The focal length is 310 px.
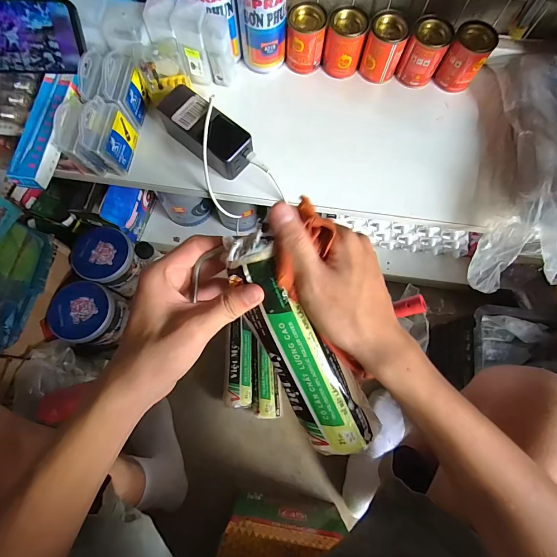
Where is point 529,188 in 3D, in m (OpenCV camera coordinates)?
(0.336, -0.120, 0.419)

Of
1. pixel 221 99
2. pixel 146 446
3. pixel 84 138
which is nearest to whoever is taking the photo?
pixel 84 138

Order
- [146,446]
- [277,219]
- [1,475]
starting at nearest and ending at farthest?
[277,219], [1,475], [146,446]

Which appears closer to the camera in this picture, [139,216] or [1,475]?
[1,475]

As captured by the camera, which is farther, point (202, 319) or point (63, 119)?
point (63, 119)

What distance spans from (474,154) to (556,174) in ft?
0.33

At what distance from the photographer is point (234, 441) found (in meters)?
0.67

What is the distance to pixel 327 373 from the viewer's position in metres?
0.26

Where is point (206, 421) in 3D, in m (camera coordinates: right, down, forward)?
(-0.155, 0.310, 0.681)

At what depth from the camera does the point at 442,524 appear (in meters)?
0.29

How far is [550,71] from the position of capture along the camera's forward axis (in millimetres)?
436

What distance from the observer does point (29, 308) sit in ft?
1.76

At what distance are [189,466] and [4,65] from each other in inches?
28.46

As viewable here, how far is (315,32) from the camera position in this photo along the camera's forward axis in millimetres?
435

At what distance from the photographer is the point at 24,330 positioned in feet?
1.81

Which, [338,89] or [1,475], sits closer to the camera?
[1,475]

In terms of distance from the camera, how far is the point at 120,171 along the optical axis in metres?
0.43

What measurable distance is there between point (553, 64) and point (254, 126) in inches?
17.13

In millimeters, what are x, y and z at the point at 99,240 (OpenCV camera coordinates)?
(-359, -76, 628)

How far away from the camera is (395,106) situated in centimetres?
49.5

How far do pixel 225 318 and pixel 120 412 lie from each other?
9.5 centimetres

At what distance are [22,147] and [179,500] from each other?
65.4 cm

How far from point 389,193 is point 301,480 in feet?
1.92
